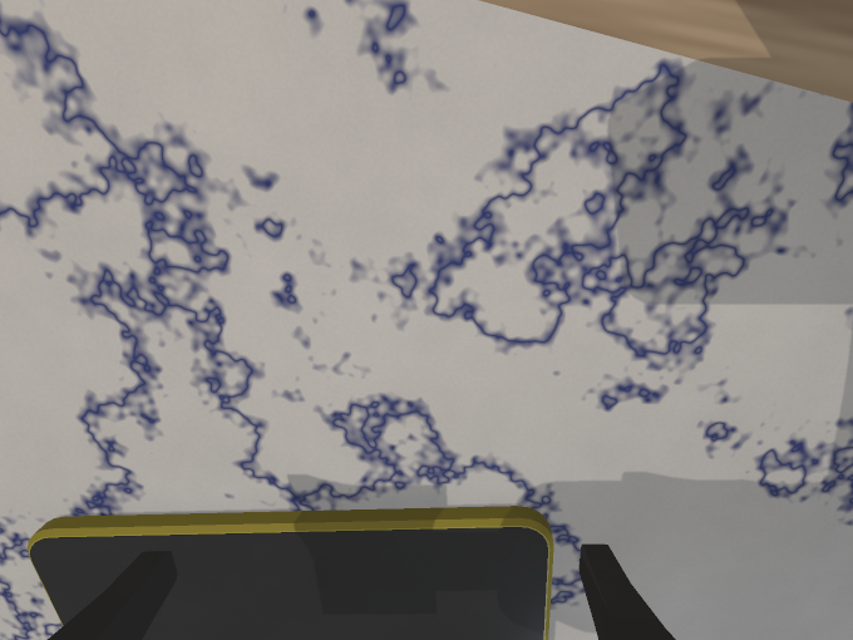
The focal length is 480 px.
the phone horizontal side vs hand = left
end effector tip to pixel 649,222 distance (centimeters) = 10.0
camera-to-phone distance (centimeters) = 15.0
